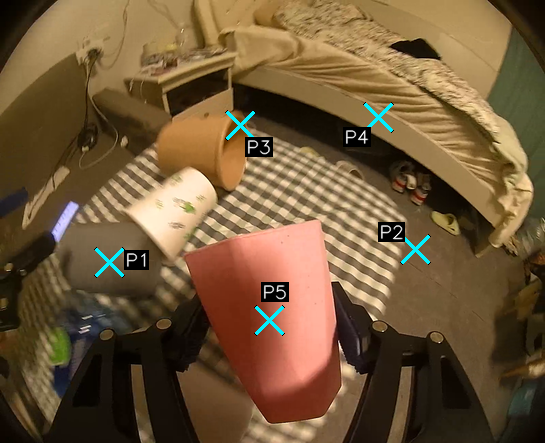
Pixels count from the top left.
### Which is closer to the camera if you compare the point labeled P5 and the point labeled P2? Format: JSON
{"result": "point labeled P5"}

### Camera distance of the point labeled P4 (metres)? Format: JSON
{"result_m": 0.760}

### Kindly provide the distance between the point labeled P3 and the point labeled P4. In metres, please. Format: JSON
{"result_m": 0.835}

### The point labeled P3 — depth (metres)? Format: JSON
{"result_m": 0.225}

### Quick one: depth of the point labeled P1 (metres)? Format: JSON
{"result_m": 0.129}

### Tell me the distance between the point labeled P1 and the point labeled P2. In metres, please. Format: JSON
{"result_m": 1.074}

